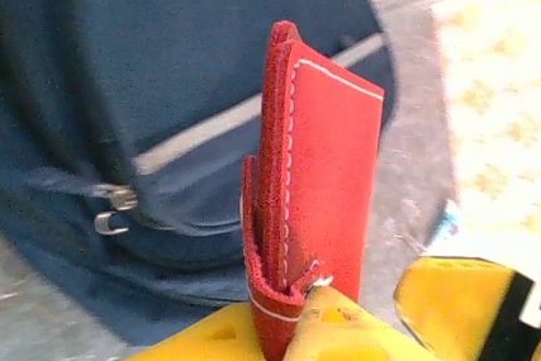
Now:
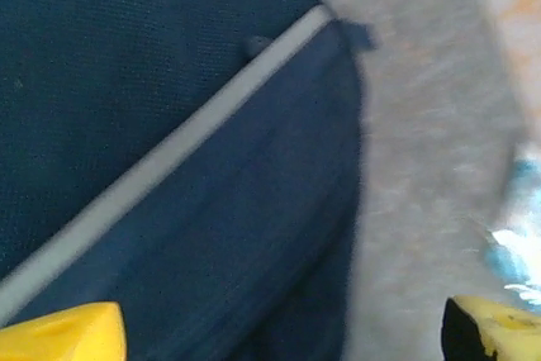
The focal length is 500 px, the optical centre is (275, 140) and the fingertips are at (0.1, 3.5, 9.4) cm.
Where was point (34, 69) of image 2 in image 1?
[241, 1]
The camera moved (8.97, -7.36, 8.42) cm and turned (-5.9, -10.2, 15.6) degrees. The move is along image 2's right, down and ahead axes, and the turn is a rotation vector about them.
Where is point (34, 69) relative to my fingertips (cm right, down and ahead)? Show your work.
In image 1: (241, 1)
Lens distortion: small
Corrected for the turn = (241, 1) rotated by (5.9, 10.2, -15.6) degrees = (285, -53)
Shift in x = 285 - 34 = 251 px
Pixels from centre = 285 - 275 = 10 px
Depth = (focal length * move right - pixels from centre * move ahead) / shift = (500 * 8.97 - 10 * 8.42) / 251 = (4485 - 84.2) / 251 = 4400.8 / 251 = 17.5 cm
Right of the camera = (x - centre x) * depth / focal length = (34 - 275) * 17.5 / 500 = -8.4 cm
Down from the camera = (y - centre y) * depth / focal length = (69 - 140) * 17.5 / 500 = -2.5 cm
Offset = (right, down, depth) - fingertips = (-8.4, -2.5, 17.5) - (0.1, 3.5, 9.4) = (-8.5, -6.0, 8.1) cm
Would the fingertips close on that exact spot? no
